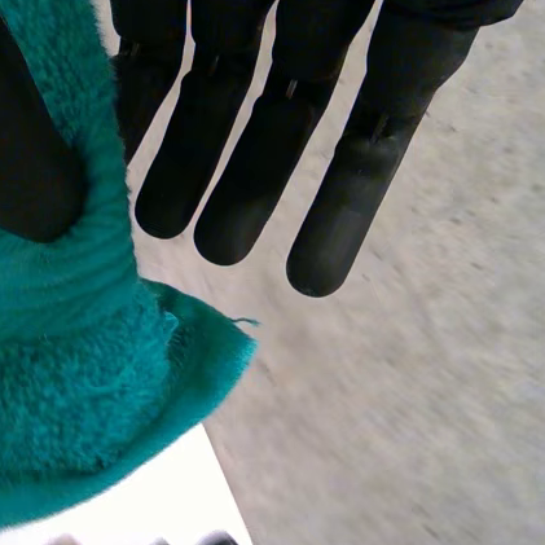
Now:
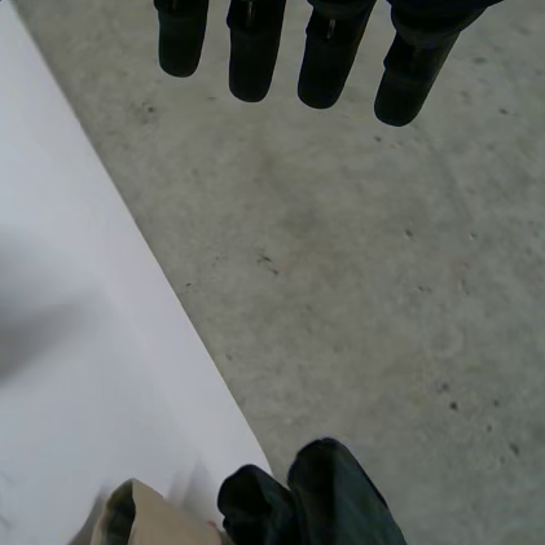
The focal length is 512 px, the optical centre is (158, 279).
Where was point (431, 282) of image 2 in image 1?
[409, 409]
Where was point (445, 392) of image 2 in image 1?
[422, 517]
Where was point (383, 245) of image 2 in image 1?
[367, 369]
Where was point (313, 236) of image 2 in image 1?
[306, 353]
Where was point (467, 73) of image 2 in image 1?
[444, 230]
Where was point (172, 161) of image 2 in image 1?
[194, 275]
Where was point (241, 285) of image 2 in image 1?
[242, 387]
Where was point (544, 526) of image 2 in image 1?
out of view
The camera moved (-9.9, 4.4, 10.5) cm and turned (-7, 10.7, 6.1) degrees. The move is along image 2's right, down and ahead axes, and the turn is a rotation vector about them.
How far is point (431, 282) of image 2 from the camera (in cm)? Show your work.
Match in image 1: (409, 409)
Lens distortion: small
Corrected for the turn = (409, 409) rotated by (7, -10.7, -6.1) degrees = (304, 317)
Shift in x = 304 − 431 = -127 px
Pixels from centre = 304 − 158 = 146 px
Depth = (focal length × move right − pixels from centre × move ahead) / shift = (512 × (-9.9) − 146 × 10.5) / (-127) = (-5068.8 − 1533) / (-127) = -6601.8 / (-127) = 52.0 cm
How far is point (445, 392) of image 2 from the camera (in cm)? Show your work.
Match in image 1: (422, 517)
Lens distortion: small
Corrected for the turn = (422, 517) rotated by (7, -10.7, -6.1) degrees = (320, 410)
Shift in x = 320 − 445 = -125 px
Pixels from centre = 320 − 158 = 162 px
Depth = (focal length × move right − pixels from centre × move ahead) / shift = (512 × (-9.9) − 162 × 10.5) / (-125) = (-5068.8 − 1701) / (-125) = -6769.8 / (-125) = 54.2 cm
